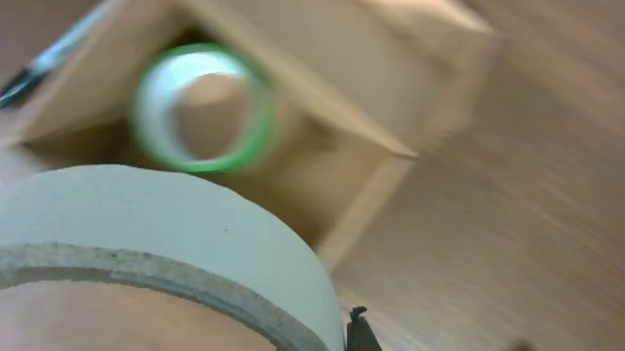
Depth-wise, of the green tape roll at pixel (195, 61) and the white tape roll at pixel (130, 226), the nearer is the white tape roll.
